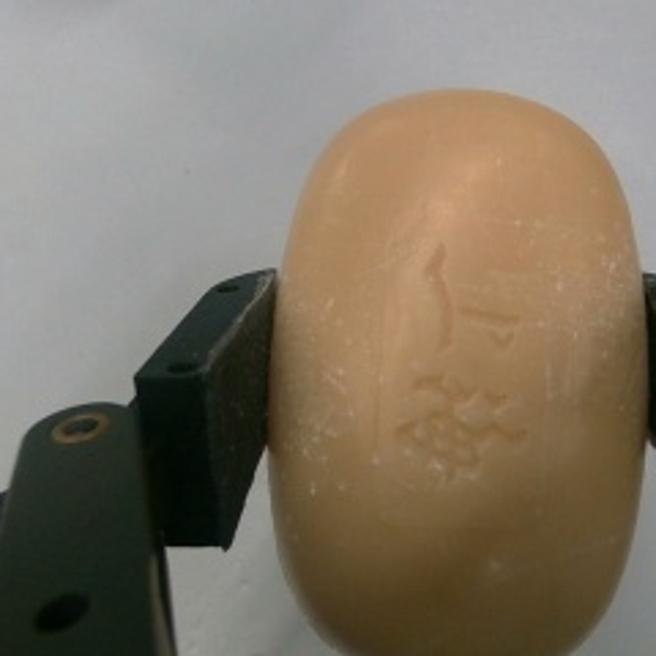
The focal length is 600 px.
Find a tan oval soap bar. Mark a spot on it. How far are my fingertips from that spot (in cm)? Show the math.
Where the fingertips would meet: pixel (441, 302), depth ≈ 10.8 cm
Tan oval soap bar: pixel (457, 356), depth ≈ 8.0 cm
Forward = object depth - fingertip depth = 8.0 - 10.8 = -2.8 cm
Right of the fingertips ≈ 0.1 cm
Down from the fingertips ≈ 0.8 cm
Distance = √(forward² + right² + down²) = √((-2.8)² + 0.1² + 0.8²) = 2.9 cm
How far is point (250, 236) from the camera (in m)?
0.173
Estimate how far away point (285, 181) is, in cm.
17.7
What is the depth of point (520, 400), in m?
0.080
